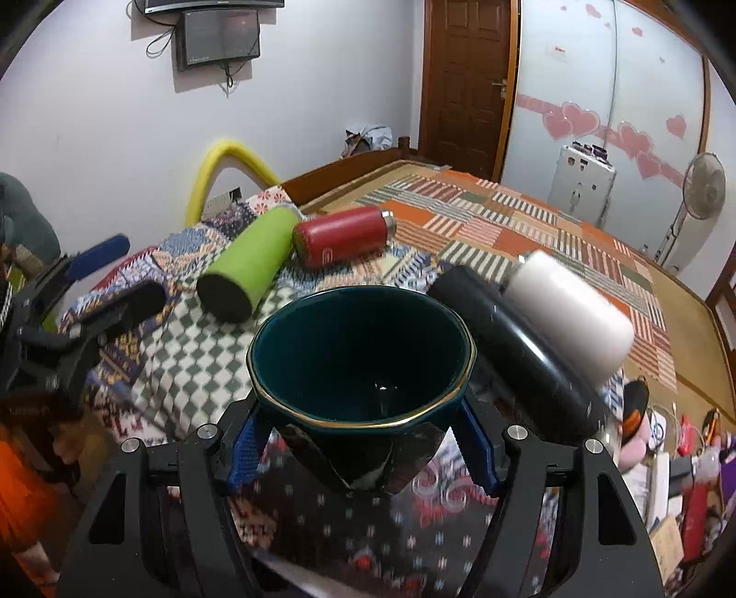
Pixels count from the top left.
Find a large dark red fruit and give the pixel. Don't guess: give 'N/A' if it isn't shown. N/A
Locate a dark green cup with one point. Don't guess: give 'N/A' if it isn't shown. (363, 368)
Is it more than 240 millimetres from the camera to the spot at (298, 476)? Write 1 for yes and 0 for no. 0
